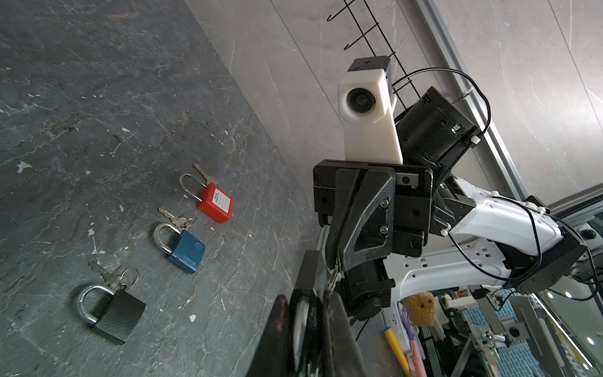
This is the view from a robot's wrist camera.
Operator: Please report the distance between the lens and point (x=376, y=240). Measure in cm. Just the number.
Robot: 20.6
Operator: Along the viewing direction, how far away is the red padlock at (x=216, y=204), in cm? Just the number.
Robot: 37.1
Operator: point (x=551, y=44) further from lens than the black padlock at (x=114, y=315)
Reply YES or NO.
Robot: YES
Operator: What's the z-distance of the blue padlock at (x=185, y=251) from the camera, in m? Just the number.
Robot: 0.304
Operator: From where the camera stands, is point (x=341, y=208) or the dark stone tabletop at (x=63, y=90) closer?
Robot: point (x=341, y=208)
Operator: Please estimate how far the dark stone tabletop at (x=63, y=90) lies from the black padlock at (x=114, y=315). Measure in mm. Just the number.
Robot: 229
